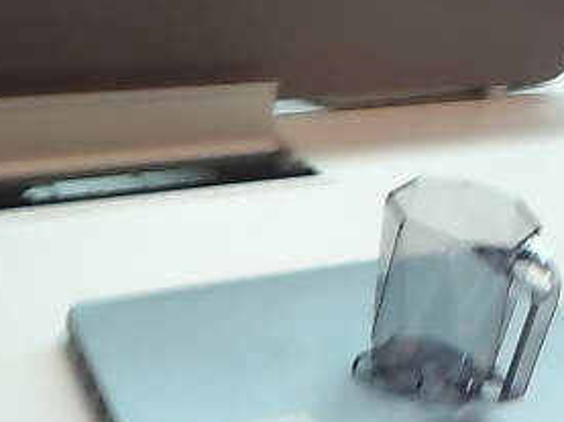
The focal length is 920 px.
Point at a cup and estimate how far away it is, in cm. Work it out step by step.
Location: (467, 296)
Edges: (441, 402), (484, 186)
Size in the image = sqrt((484 - 441)^2 + (402 - 186)^2) = 220 px
Real size: about 12.5 cm
Depth = focal length * real size / size in the image = 920 * 12.5 / 220 = 52.3 cm
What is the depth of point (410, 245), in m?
0.49
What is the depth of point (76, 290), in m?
0.62
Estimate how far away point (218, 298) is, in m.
0.59
